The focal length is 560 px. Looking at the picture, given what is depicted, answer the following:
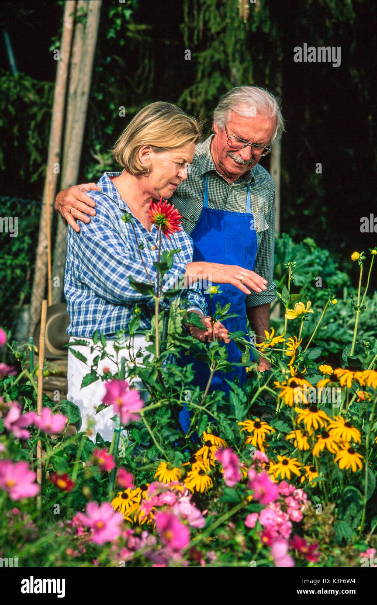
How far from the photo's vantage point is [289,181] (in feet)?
18.0

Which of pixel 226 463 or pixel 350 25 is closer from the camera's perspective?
pixel 226 463

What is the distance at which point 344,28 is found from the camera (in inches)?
183

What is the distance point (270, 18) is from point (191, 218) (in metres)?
3.02

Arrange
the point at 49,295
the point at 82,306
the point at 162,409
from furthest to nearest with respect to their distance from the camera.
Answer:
the point at 49,295 > the point at 82,306 > the point at 162,409

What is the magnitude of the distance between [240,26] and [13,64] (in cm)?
208

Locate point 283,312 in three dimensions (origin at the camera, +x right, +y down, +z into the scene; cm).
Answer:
(78, 8, 457)

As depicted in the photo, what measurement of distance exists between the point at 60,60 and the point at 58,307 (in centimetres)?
193

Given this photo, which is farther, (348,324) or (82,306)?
(348,324)

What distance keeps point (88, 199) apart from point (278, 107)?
33.9 inches

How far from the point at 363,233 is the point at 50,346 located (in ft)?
12.4

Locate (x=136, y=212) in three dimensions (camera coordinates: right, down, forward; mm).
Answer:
(-156, -268, 1663)

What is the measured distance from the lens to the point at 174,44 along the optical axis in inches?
199

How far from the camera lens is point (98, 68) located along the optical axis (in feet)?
15.2

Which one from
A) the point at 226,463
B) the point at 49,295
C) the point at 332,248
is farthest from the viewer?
the point at 332,248

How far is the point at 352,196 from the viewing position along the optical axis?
19.4 ft

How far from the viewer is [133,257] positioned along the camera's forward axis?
1.51m

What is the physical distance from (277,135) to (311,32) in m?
2.86

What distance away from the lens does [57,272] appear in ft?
14.1

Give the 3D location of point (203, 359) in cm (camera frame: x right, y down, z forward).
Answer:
(3, 13, 131)

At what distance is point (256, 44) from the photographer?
14.6ft

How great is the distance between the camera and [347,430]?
1.15 metres

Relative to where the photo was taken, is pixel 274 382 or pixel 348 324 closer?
pixel 274 382
